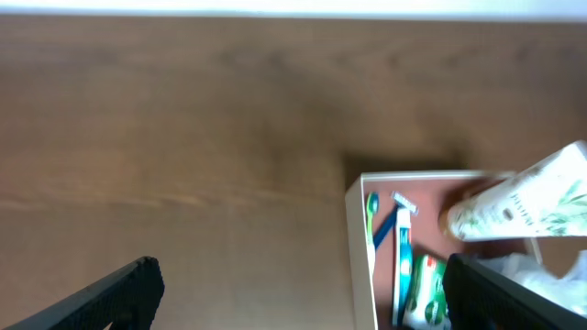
> How far away is the green packet from the hand's fingertips in centimeters? No need to be exact.
About 33 centimeters.
